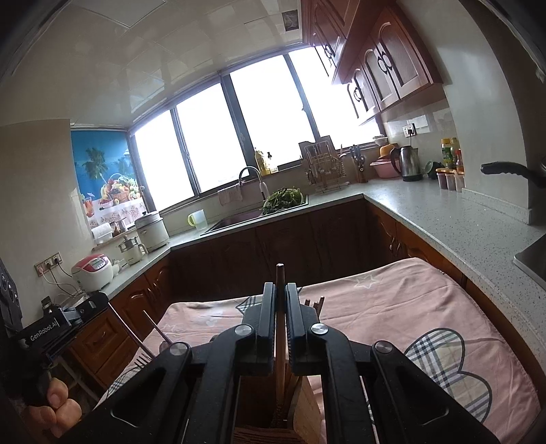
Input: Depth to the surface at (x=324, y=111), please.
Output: Around 5.6 feet.
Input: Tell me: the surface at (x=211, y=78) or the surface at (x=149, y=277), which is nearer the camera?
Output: The surface at (x=149, y=277).
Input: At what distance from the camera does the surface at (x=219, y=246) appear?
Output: Around 4.6 feet.
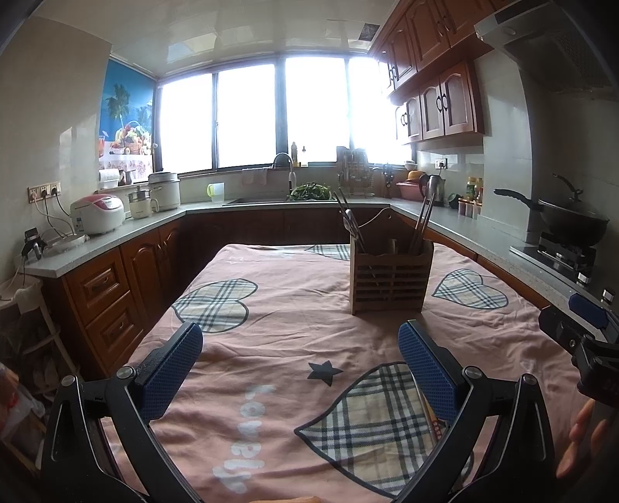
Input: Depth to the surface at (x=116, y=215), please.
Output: Around 3.3 feet.
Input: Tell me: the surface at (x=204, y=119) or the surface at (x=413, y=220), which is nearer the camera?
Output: The surface at (x=413, y=220).
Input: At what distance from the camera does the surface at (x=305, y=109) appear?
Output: Around 6.6 feet.
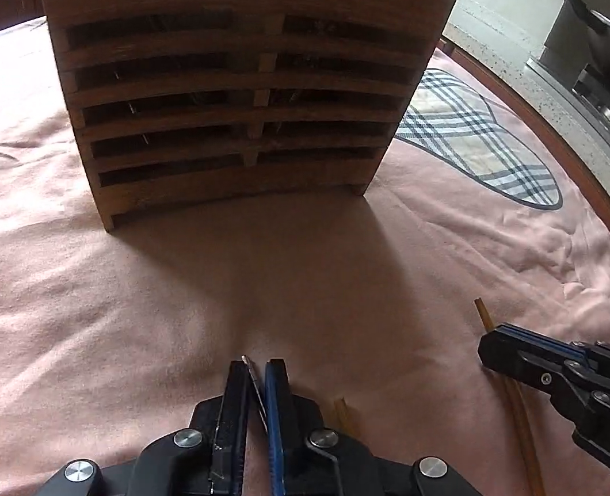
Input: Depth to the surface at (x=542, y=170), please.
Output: Around 1.0 feet.
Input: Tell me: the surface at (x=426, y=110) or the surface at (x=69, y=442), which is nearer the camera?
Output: The surface at (x=69, y=442).
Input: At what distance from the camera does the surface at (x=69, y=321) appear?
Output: Around 0.4 feet.
